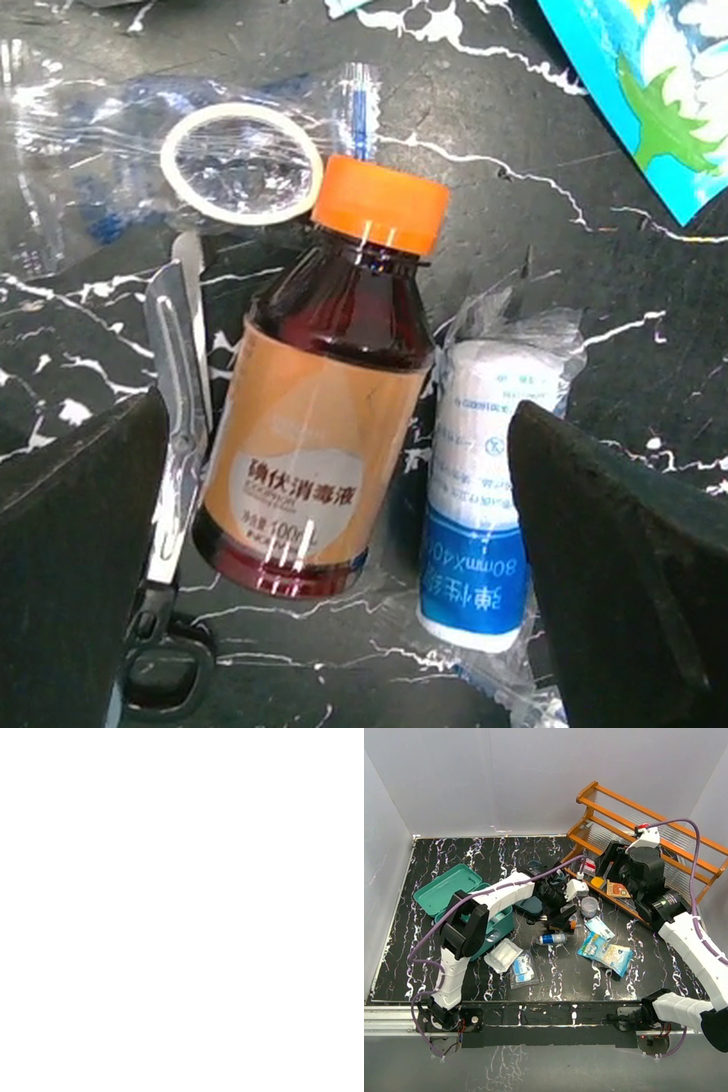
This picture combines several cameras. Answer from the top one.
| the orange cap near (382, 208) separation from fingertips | 4.5 centimeters. |
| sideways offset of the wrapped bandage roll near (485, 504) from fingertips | Right 3.8 centimeters. |
